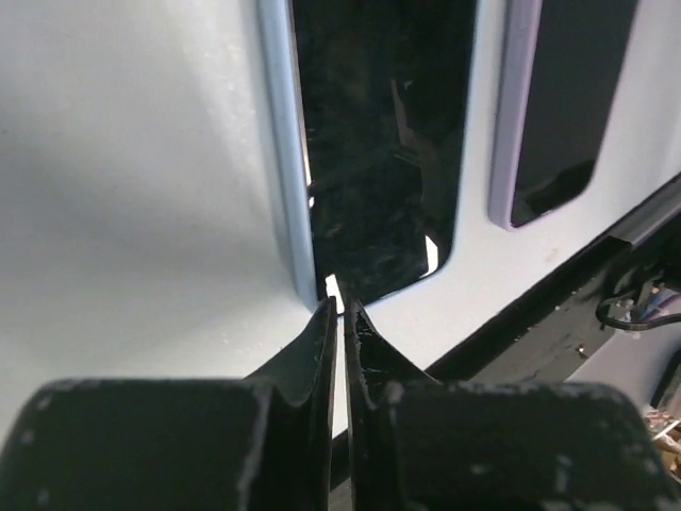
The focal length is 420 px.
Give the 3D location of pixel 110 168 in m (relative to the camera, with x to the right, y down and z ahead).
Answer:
(-0.060, -0.023, 0.106)

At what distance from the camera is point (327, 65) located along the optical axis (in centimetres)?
11.8

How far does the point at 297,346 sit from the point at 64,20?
0.289ft

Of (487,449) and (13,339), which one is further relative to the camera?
(13,339)

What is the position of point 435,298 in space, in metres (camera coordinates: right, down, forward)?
(0.047, 0.021, 0.216)

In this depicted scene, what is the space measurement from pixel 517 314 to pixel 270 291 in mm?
206

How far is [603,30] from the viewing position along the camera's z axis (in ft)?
0.583

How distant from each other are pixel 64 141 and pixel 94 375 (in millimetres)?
71

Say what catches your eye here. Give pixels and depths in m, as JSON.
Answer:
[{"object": "blue-cased phone", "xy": [384, 138], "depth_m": 0.140}]

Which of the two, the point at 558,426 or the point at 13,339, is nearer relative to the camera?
the point at 558,426

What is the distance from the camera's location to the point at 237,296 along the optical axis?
0.477 feet

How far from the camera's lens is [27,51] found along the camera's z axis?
3.46 inches

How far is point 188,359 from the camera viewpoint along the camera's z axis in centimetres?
14.5

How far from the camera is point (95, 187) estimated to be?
106mm

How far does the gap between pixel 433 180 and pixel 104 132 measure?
0.110 m

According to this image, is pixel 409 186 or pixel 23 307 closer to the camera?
pixel 23 307

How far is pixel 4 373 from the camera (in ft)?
0.370

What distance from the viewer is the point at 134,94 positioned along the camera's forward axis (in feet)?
0.335
